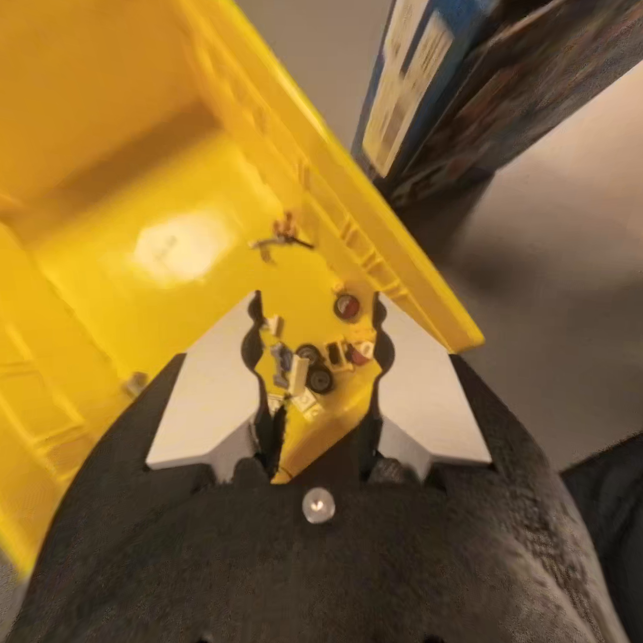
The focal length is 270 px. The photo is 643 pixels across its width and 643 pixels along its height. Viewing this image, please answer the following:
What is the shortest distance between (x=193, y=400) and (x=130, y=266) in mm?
191

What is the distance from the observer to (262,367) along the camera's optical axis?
0.216 m

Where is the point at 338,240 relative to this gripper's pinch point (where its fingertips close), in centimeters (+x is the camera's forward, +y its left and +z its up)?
(3.0, -1.1, 3.9)

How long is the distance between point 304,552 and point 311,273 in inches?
7.72

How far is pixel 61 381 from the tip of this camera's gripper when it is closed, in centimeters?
16.6

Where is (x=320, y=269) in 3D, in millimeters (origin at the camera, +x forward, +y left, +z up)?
(225, 0, 43)

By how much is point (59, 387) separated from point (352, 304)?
196mm

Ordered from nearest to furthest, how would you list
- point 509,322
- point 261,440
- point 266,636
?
point 266,636 < point 261,440 < point 509,322

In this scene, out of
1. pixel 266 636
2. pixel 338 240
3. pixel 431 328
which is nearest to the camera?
pixel 266 636

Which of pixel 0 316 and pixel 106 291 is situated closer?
pixel 0 316

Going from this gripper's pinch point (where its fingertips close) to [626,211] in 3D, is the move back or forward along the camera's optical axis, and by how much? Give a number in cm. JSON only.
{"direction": "forward", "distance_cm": 10.1}

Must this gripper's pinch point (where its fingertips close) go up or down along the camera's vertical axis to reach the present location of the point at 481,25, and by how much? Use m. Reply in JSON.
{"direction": "up", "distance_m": 0.074}

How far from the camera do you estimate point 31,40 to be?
5.84 inches

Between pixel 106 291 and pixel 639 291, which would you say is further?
pixel 639 291

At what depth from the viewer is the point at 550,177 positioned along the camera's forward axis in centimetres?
25.0

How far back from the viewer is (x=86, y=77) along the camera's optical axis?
0.174 metres

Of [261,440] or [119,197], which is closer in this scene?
[261,440]

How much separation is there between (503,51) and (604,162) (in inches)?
10.52

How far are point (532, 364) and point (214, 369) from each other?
26.8cm

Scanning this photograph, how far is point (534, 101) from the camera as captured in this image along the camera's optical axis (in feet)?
0.448

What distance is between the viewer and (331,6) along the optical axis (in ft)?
0.803

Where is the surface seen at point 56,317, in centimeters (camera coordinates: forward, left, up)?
(19.0, 18.7, 0.3)

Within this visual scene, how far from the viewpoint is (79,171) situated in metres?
0.214

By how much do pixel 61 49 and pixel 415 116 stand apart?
209 millimetres

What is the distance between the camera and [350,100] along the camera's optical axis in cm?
24.0

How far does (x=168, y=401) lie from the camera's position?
0.075 metres

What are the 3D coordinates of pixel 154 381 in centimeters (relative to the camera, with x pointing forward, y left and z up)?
(8.1, 5.0, -1.8)
